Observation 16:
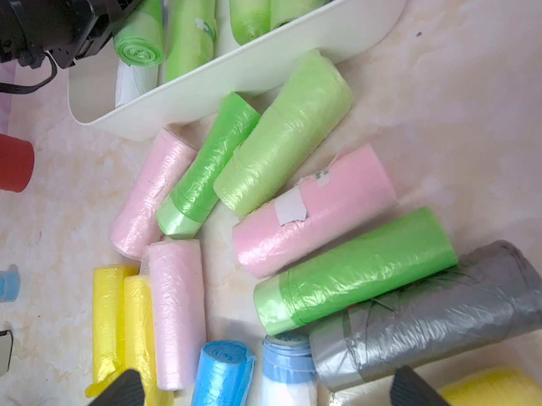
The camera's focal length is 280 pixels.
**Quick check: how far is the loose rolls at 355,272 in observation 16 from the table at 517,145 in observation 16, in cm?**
14.0

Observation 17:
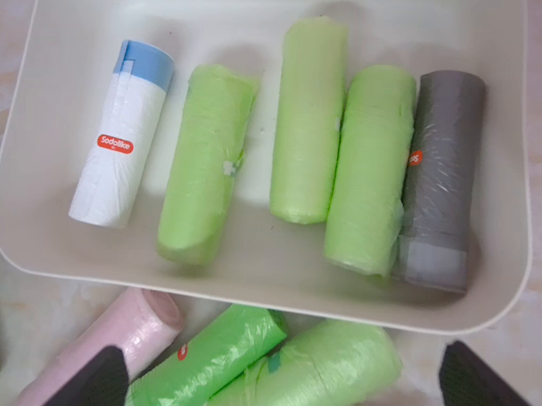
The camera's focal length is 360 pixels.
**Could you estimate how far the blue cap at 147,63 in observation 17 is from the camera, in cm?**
30.0

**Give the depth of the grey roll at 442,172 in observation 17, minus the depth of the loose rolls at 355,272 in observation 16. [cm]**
4.9

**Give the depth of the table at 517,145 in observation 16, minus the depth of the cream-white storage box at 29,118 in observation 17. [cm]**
-9.0

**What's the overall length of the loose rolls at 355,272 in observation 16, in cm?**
14.5

